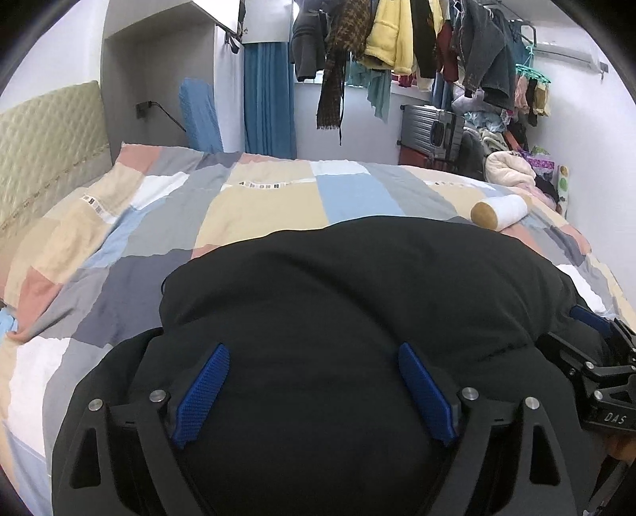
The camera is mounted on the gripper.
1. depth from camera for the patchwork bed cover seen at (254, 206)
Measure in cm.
46.1 centimetres
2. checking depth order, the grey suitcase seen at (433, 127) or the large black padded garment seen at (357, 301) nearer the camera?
the large black padded garment
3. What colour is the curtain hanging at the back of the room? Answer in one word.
Blue
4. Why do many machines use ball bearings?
Ball bearings reduce friction between moving parts so they turn more smoothly.
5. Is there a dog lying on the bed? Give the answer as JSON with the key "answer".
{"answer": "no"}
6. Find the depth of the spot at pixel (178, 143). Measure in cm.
104.8 centimetres
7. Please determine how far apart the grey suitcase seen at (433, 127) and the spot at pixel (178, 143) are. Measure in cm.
168.7 centimetres
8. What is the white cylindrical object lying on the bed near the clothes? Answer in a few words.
A roll of white material
